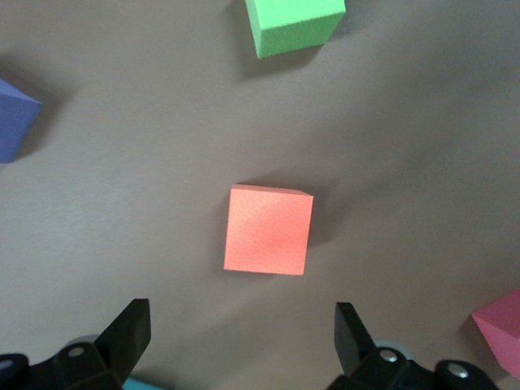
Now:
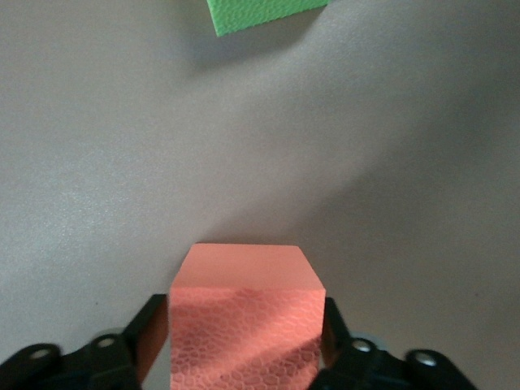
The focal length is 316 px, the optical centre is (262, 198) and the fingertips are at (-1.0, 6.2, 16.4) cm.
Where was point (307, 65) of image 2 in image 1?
[311, 78]
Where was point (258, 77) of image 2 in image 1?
[281, 84]
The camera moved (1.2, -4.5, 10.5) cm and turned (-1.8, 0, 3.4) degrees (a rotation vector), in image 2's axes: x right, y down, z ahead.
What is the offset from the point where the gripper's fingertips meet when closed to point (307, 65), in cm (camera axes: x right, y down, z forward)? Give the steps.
In image 1: (311, 78)
Lens distortion: small
Corrected for the turn = (311, 78) rotated by (1.8, 0, -3.4) degrees = (304, 64)
Parallax in x = 304 - 307 = -3 px, too small to triangulate
Depth ~ 16.5 cm
Right of the camera = (x - centre x) * depth / focal length = (307 - 262) * 16.5 / 316 = 2.3 cm
Down from the camera = (y - centre y) * depth / focal length = (65 - 198) * 16.5 / 316 = -6.9 cm
Offset = (right, down, depth) - fingertips = (2.3, -6.9, 16.5) - (-1.0, 6.2, 16.4) = (3.3, -13.1, 0.1) cm
Between the fingers? no
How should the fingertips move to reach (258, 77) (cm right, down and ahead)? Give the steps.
In image 1: (281, 84)
Lens distortion: small
Corrected for the turn = (281, 84) rotated by (1.8, 0, -3.4) degrees = (274, 72)
Parallax in x = 274 - 258 = 16 px
Pixels from centre = 274 - 262 = 12 px
Depth = (focal length * move right - pixels from centre * move ahead) / parallax = (316 * 1.2 - 12 * 10.5) / 16 = (379.2 - 126) / 16 = 253.2 / 16 = 15.8 cm
Right of the camera = (x - centre x) * depth / focal length = (258 - 262) * 15.8 / 316 = -0.2 cm
Down from the camera = (y - centre y) * depth / focal length = (77 - 198) * 15.8 / 316 = -6.1 cm
Offset = (right, down, depth) - fingertips = (-0.2, -6.1, 15.8) - (-1.0, 6.2, 16.4) = (0.8, -12.3, -0.6) cm
Between the fingers? no
